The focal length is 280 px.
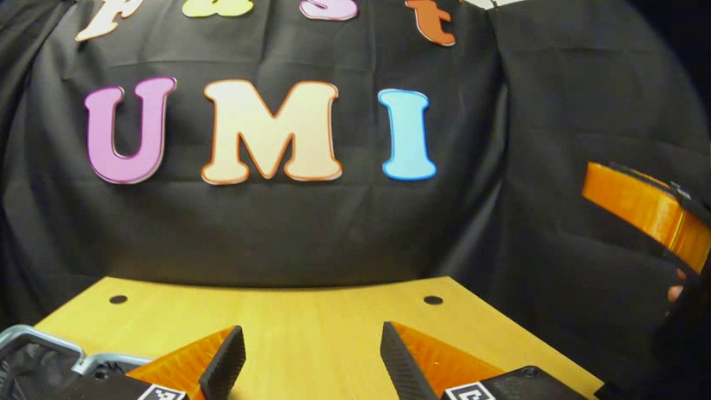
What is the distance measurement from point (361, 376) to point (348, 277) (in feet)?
1.210

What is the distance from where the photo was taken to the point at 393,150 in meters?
0.703

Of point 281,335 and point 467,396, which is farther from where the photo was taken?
point 281,335

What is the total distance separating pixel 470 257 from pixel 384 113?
573 mm

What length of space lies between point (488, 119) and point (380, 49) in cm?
41.3

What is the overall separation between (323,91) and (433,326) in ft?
2.218

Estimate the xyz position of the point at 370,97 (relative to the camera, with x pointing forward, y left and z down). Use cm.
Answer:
(67.5, -4.7, -30.2)

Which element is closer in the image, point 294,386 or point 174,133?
point 294,386

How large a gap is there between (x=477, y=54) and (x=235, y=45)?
2.463 feet

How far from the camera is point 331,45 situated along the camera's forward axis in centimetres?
63.2

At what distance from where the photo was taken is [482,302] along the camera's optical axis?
642mm

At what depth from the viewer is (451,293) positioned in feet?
2.287

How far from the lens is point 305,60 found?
0.621 m

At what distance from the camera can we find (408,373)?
3.65 inches

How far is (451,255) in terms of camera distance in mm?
833

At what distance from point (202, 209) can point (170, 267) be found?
0.733 feet

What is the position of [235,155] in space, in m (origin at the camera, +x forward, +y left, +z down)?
(0.600, 0.281, -0.124)

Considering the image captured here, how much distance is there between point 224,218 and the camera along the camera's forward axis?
0.617 m

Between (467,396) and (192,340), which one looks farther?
(192,340)

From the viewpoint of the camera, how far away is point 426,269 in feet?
2.660

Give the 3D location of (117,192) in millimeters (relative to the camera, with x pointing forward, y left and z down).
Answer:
(528, 624, -33)

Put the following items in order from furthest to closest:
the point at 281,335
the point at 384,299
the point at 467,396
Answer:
the point at 384,299 → the point at 281,335 → the point at 467,396

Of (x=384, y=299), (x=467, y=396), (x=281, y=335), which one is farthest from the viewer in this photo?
(x=384, y=299)
